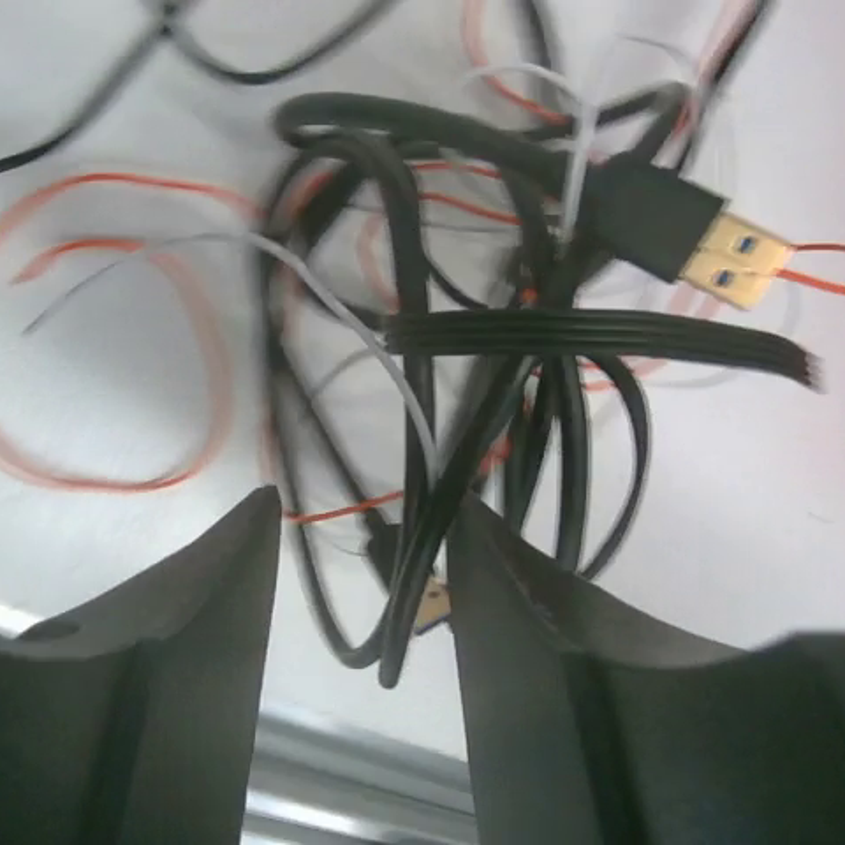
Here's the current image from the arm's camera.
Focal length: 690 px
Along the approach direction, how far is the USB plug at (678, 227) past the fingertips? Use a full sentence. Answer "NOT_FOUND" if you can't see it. To be level with the USB plug at (678, 227), the gripper must still advance 5.7 centimeters.
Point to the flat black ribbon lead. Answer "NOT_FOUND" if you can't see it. (573, 333)
